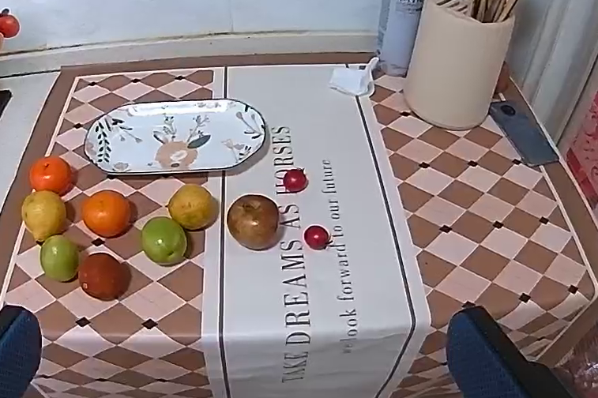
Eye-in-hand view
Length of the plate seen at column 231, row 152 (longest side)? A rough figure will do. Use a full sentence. Lengthwise, the plate seen at column 231, row 152 comes in at around 28 centimetres.
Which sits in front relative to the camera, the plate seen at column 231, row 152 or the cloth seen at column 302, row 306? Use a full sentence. Checking the plate seen at column 231, row 152 against the cloth seen at column 302, row 306, the one with less depth is the cloth.
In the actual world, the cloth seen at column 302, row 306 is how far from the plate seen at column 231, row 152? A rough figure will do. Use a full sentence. Taking depth into account, the cloth seen at column 302, row 306 and the plate seen at column 231, row 152 are 27 centimetres apart.
